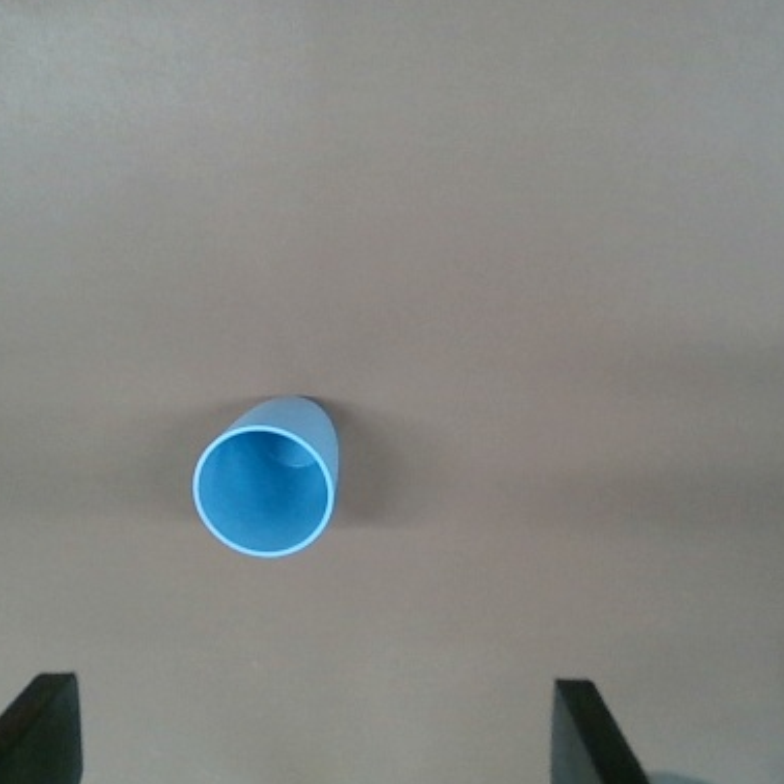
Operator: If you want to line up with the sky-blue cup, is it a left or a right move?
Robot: Left.
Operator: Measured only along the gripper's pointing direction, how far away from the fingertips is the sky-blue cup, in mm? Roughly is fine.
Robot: ~361 mm.
